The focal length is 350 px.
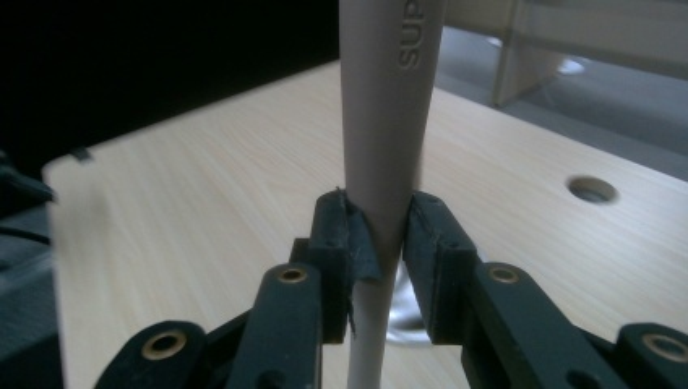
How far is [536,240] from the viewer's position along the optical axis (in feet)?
1.144

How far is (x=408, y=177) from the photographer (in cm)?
8.6

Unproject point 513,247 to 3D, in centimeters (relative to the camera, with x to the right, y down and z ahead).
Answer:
(16.6, 5.2, 34.4)

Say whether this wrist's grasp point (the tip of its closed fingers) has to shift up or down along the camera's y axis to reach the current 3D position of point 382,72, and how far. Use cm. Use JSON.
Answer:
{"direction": "up", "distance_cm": 3.1}

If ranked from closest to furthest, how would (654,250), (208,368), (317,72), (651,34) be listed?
(208,368) < (654,250) < (317,72) < (651,34)

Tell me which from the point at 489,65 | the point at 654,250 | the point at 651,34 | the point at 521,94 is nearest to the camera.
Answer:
the point at 654,250

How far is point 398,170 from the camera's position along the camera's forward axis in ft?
0.273

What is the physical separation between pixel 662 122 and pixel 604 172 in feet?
6.523

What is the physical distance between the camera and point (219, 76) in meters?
0.795

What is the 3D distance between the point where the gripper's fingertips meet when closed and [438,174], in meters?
0.349

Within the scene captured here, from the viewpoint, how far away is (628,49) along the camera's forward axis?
147.2 centimetres

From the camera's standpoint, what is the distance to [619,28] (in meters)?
1.464

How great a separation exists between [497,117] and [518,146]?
8.1 cm

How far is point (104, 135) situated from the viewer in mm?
748

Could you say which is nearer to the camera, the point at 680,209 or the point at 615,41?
the point at 680,209

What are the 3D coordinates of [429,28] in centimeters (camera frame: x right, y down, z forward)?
(1.6, -3.1, 6.6)

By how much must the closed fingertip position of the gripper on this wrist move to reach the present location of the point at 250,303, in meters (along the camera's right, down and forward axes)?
(-0.093, 0.093, 0.206)

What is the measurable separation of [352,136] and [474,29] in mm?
2182

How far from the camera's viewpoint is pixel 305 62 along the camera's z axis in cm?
86.3

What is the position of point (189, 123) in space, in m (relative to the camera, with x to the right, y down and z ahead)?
(-0.263, -0.120, 0.600)

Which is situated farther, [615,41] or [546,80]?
[546,80]

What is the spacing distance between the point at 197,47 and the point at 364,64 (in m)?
0.802

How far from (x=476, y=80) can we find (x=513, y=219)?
7.323 feet

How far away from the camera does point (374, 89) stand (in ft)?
0.236

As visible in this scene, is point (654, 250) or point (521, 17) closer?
point (654, 250)

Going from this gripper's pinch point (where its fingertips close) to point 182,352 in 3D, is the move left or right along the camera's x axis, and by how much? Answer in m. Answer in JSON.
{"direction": "left", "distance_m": 0.035}

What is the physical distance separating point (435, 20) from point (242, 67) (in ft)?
2.699
